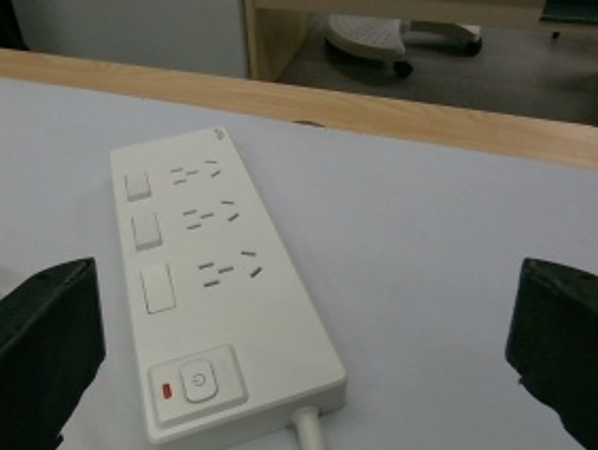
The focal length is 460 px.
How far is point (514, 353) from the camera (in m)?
0.092
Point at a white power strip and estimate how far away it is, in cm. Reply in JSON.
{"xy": [238, 364], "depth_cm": 20.0}
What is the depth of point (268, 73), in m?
1.604
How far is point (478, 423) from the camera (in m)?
0.201
